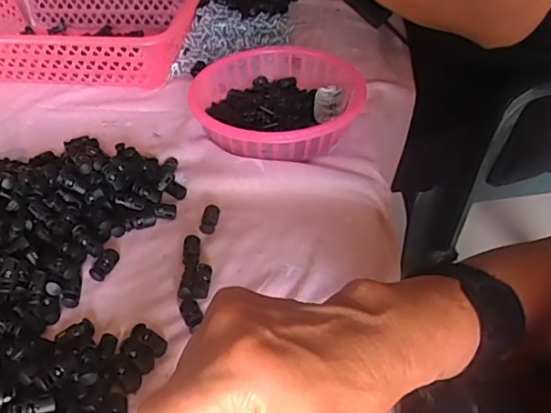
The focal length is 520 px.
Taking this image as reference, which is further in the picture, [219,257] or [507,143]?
[507,143]

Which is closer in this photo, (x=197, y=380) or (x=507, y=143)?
(x=197, y=380)

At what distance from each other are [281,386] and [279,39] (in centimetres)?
56.0

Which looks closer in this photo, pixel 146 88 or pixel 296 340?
pixel 296 340

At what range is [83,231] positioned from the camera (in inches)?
15.99

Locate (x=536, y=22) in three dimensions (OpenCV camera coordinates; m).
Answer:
(0.277, -0.198, 0.605)

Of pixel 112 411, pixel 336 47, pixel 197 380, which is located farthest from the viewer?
pixel 336 47

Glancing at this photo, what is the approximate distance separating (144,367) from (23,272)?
126mm

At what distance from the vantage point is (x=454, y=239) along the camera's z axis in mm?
786

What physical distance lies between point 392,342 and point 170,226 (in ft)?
0.81

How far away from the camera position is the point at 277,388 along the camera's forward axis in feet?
0.64

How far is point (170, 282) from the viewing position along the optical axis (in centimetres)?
39.8

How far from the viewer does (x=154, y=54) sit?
1.845ft

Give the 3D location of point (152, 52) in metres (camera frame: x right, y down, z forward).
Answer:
(-0.136, -0.169, 0.559)

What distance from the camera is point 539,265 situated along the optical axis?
12.72 inches

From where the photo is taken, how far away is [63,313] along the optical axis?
1.214 ft

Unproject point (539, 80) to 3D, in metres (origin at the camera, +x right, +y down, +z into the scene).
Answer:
(0.291, -0.141, 0.629)

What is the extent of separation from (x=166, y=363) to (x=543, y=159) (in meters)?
0.59

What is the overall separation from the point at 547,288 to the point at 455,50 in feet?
1.33

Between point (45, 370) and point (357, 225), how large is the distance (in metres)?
0.27

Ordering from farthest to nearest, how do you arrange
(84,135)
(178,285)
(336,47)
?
(336,47) → (84,135) → (178,285)

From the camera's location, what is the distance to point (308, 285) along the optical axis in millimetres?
396

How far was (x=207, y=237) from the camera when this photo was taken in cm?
43.3
